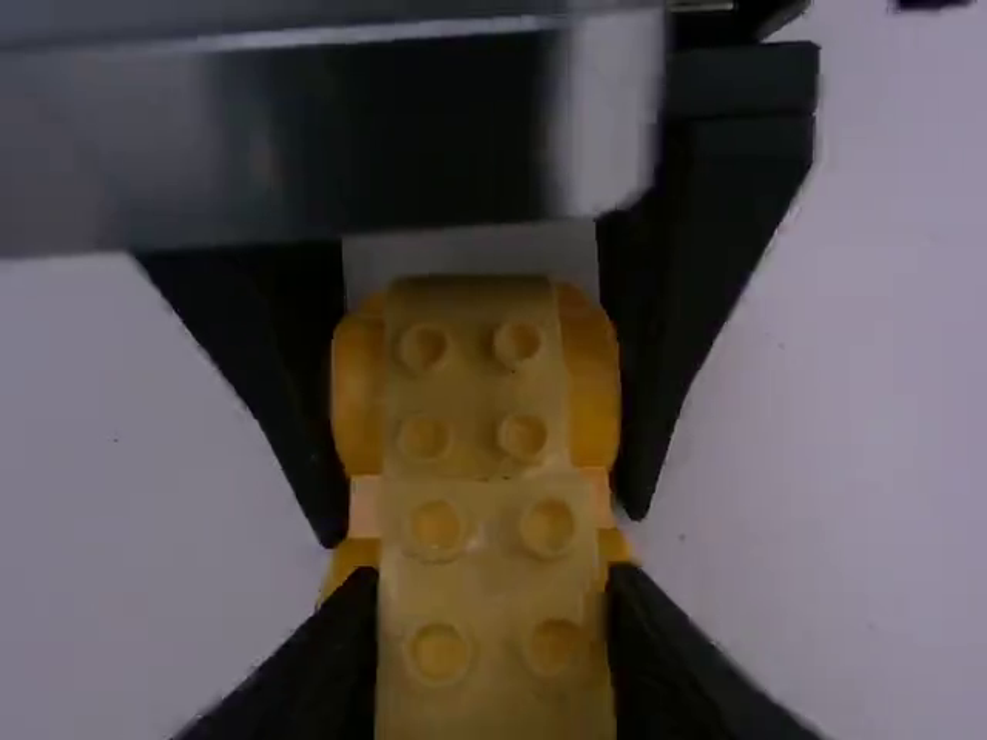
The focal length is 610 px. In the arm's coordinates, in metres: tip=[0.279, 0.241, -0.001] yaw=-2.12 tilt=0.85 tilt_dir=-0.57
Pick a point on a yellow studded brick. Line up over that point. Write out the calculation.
Yellow studded brick: at (495, 595)
Spot straight below the gripper: (499, 598)
Offset right in the picture ≈ -0.001 m
Offset up in the picture ≈ 0.000 m
Picture right, in the arm's axes = (cos(yaw), sin(yaw)) = (cos(-2.12), sin(-2.12)) = (-0.522, -0.853)
Picture up, in the arm's axes = (-sin(yaw), cos(yaw)) = (0.853, -0.522)
Move = offset right × picture right + offset up × picture up = -0.001 × (-0.522, -0.853) + 0.000 × (0.853, -0.522) = (0.001, 0.001) m
Goal = tip + move = (0.279, 0.241) + (0.001, 0.001) = (0.280, 0.242) m
Length of the move = √(0.001² + 0.001²) = 0.001 m
Lined up before the move (within 0.02 m)? 0.001 < 0.02, so yes
